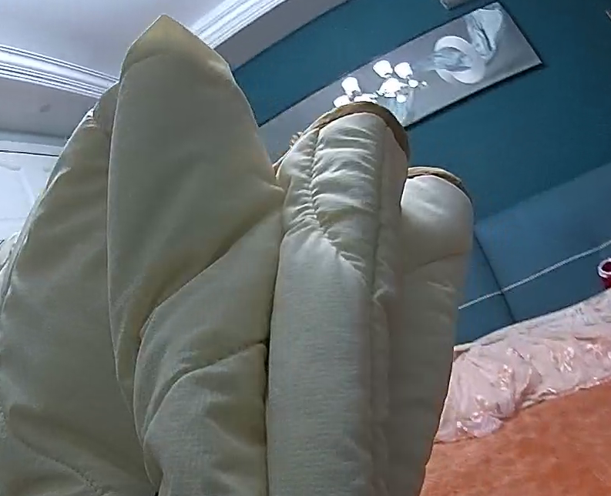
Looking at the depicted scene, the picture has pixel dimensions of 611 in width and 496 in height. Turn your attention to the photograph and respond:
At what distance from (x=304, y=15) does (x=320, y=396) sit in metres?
2.48

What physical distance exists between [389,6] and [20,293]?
2.44 m

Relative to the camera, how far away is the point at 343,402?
71mm

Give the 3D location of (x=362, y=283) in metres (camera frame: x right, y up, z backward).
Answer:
(0.010, -0.006, -0.083)

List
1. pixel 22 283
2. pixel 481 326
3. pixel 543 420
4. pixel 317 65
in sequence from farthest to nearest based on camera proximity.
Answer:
pixel 317 65 → pixel 481 326 → pixel 543 420 → pixel 22 283

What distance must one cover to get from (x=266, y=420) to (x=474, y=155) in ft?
6.97

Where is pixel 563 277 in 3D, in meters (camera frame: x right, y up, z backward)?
(1.017, -0.064, -1.694)

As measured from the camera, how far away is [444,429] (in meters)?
1.39

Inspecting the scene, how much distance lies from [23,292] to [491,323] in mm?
1896

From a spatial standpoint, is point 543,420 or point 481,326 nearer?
point 543,420

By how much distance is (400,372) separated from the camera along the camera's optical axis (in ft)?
0.29

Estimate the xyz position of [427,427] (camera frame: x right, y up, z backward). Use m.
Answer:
(0.024, -0.034, -0.086)

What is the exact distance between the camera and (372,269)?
8.7cm

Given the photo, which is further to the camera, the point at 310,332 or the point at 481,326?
the point at 481,326

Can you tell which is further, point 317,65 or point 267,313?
point 317,65

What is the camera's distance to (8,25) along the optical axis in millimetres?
1473

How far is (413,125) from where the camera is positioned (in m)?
2.12

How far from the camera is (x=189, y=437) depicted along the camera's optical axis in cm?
7.2

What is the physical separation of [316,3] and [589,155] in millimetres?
1427

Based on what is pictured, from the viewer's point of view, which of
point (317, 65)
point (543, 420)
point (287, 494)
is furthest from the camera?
point (317, 65)

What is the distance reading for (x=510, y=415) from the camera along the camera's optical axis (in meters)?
1.32

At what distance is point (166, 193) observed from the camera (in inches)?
3.89
